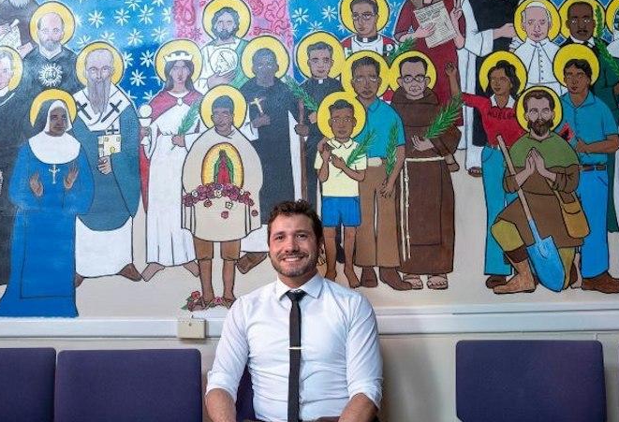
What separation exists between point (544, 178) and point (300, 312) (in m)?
1.34

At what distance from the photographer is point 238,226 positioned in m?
3.76

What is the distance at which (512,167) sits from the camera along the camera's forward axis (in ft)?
12.5

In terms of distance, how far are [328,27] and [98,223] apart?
1.39m

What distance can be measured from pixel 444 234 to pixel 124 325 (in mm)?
1514

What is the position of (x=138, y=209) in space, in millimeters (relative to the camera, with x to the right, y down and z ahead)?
(-793, -8, 3761)

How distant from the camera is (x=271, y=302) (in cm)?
336

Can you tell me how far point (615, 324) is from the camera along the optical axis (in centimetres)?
376

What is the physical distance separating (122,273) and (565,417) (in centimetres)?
200

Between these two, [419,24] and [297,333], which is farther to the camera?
[419,24]

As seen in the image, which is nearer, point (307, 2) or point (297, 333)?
point (297, 333)

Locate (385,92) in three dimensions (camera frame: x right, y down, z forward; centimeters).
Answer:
(34, -54, 381)

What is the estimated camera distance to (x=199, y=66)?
3808 millimetres

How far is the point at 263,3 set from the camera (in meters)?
3.85

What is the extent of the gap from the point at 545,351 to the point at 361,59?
1.51m

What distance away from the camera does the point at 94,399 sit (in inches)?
132

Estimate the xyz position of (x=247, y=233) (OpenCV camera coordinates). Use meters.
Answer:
(-0.29, 0.10, 3.76)

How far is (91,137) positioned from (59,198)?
32cm

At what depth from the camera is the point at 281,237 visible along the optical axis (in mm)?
3276

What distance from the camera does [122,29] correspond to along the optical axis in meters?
3.85
